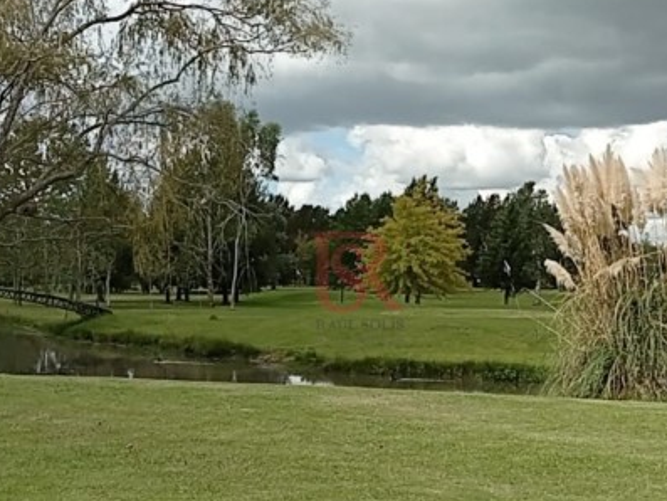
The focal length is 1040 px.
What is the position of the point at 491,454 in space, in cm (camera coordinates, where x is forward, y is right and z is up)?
(631, 96, -125)

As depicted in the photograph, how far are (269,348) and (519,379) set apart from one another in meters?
8.85

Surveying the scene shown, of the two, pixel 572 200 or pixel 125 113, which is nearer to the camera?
pixel 572 200

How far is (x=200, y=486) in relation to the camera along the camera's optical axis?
5326mm

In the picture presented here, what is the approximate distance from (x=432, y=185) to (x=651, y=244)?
1674 inches

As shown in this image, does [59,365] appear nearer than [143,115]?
No

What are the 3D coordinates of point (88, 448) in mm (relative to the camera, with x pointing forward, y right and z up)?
(6361, -1496, -1206)

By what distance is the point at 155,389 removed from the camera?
936 cm

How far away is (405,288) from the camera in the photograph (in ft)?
139

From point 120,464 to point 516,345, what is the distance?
63.3ft

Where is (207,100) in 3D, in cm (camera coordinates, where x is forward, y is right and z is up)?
(1673, -200, 238)

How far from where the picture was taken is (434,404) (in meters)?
8.73

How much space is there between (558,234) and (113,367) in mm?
14795

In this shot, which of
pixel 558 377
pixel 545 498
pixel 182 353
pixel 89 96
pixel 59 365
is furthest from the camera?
pixel 182 353

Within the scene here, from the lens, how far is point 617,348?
10860 mm

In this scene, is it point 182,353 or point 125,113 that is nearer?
point 125,113

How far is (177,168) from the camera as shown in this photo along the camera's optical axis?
53.7 feet

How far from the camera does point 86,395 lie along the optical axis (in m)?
8.84

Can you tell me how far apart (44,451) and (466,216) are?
205 ft

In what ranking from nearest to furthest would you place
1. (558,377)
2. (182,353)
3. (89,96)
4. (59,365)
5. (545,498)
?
(545,498) < (558,377) < (89,96) < (59,365) < (182,353)

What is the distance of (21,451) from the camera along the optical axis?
20.7ft

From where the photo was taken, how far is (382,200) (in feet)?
206

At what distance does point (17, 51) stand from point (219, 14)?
3362mm
